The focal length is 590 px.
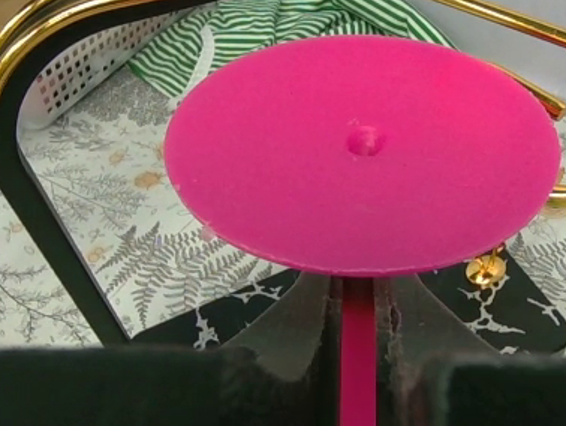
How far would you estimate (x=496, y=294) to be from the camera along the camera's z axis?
38.2 centimetres

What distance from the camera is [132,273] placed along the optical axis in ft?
1.510

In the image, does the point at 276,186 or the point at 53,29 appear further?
the point at 53,29

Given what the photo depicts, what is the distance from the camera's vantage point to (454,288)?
15.39 inches

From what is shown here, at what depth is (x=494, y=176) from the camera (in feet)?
0.330

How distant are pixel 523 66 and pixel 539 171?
1.692 feet

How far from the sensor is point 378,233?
0.314 feet

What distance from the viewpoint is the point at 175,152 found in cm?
10.9

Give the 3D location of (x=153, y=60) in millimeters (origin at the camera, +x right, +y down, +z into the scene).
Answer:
(-133, -159, 624)

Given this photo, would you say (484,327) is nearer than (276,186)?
No

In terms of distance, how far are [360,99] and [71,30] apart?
0.098 metres

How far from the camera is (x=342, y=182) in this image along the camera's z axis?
10.4 cm

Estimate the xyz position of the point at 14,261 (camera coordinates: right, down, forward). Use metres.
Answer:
(-0.204, 0.036, 0.484)

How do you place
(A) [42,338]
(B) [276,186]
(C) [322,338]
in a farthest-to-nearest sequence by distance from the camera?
(A) [42,338]
(B) [276,186]
(C) [322,338]

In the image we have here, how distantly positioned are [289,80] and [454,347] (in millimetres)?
70

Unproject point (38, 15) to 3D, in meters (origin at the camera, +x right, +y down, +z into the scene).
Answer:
(-0.069, -0.056, 0.173)

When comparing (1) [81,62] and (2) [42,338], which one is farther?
(1) [81,62]

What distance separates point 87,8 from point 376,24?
480 millimetres

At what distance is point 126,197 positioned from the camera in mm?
513

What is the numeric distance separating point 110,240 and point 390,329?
42.4 centimetres

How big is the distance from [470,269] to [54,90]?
40.4 cm

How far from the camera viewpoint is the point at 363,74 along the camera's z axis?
0.126 m

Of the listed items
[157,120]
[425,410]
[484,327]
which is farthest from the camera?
[157,120]
